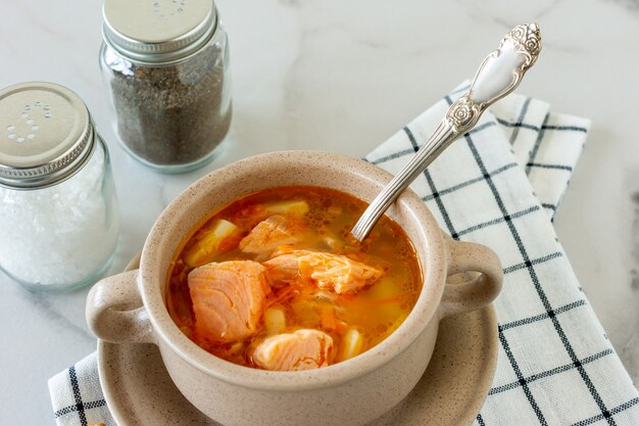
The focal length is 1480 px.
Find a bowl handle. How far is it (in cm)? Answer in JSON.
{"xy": [470, 277], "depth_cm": 66.3}
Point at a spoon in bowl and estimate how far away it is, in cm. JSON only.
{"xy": [462, 113], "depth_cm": 62.3}
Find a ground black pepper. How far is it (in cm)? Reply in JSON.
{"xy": [171, 106], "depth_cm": 73.7}
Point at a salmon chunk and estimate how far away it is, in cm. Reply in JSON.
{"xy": [322, 271], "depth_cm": 61.8}
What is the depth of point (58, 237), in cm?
70.4
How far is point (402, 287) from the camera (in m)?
0.62
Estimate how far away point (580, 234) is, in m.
0.76
